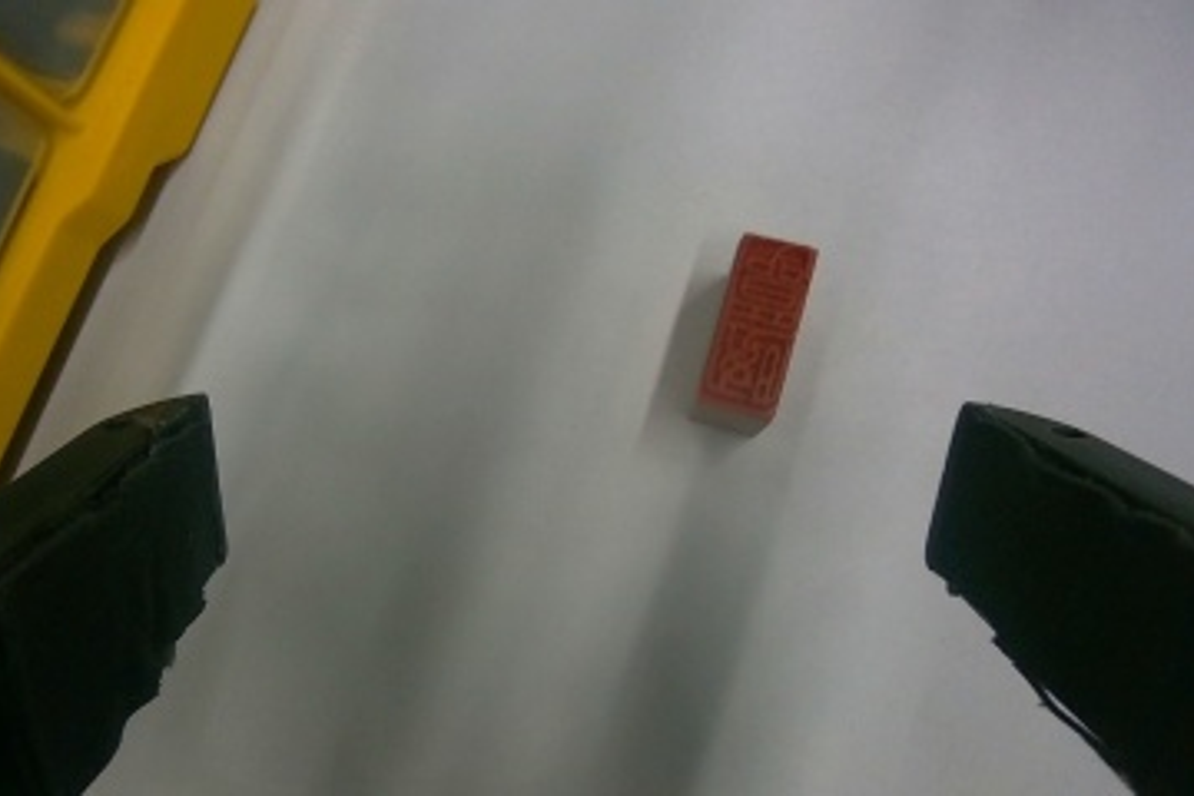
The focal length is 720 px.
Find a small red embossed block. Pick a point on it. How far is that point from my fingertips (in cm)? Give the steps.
Where the fingertips would meet: at (569, 446), depth ≈ 11.4 cm
Small red embossed block: at (774, 270), depth ≈ 13.9 cm
Ahead = object depth − fingertip depth = 13.9 − 11.4 = 2.5 cm
Right of the fingertips ≈ 4.2 cm
Down from the fingertips ≈ -3.2 cm
Straight-line distance = √(ahead² + right² + down²) = √(2.5² + 4.2² + (-3.2)²) = 5.8 cm
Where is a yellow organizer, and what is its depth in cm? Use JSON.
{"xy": [51, 97], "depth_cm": 16.2}
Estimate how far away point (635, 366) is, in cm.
16.3
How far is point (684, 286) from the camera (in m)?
0.165
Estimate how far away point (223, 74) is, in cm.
19.7
